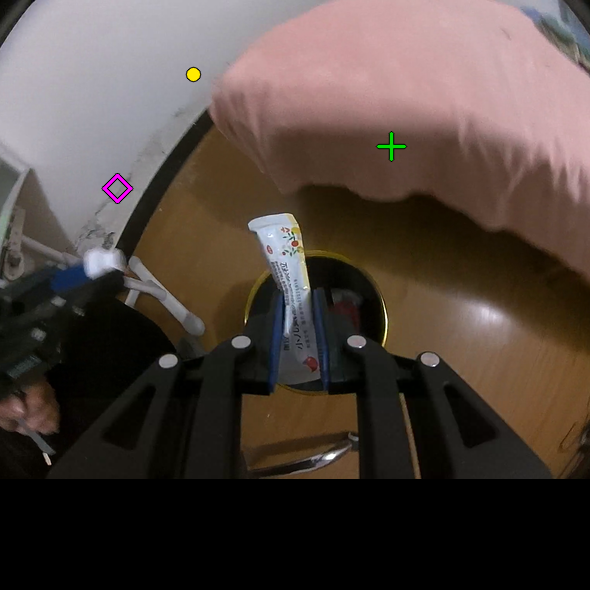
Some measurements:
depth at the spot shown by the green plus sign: 31 centimeters
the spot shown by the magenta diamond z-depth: 77 centimeters
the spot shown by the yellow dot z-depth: 83 centimeters
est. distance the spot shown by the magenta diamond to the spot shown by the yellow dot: 61 centimeters
